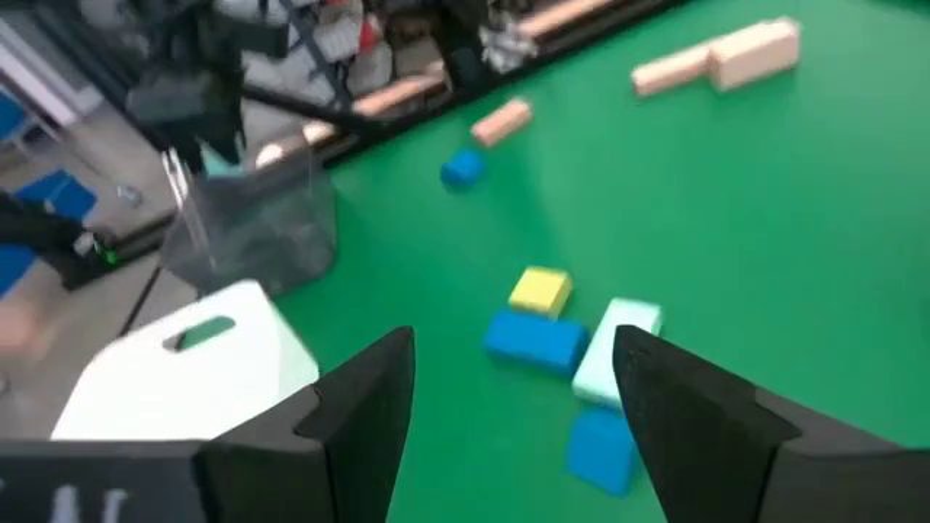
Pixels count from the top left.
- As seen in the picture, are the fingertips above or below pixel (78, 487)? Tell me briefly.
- In the picture, the fingertips are above pixel (78, 487).
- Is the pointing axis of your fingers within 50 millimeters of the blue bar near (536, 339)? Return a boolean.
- False
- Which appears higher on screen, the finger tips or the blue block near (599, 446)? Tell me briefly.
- In the camera image, the finger tips appear higher than the blue block near (599, 446).
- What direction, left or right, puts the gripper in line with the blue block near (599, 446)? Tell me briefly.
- Going by the photo, right.
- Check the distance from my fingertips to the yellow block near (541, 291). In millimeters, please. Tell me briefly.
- Roughly 200 millimeters.
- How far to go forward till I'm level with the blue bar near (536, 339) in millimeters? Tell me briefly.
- Still 153 millimeters.
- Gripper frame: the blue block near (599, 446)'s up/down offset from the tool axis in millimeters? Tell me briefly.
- Roughly 109 millimeters down.
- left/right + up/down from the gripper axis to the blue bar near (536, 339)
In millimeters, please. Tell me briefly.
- You'd move 31 millimeters right and 86 millimeters down.
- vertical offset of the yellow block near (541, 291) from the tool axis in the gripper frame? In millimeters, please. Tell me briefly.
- Move 69 millimeters down.
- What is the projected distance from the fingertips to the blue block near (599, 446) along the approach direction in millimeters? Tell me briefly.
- 88 millimeters.
